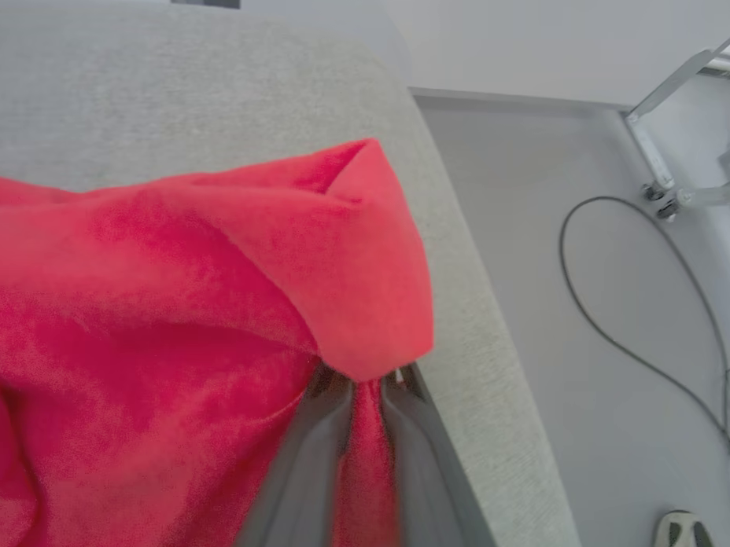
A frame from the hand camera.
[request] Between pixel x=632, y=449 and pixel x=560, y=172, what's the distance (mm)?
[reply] It's about 501 mm.
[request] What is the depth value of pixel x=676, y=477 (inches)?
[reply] Roughly 22.7 in from the viewpoint.
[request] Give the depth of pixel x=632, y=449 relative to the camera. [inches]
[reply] Close to 22.7 in.
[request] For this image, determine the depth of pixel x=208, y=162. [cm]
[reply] Somewhere near 20.7 cm.
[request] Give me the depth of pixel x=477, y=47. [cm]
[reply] It's 61.7 cm away.
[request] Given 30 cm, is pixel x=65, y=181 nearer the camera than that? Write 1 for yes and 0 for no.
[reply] 1
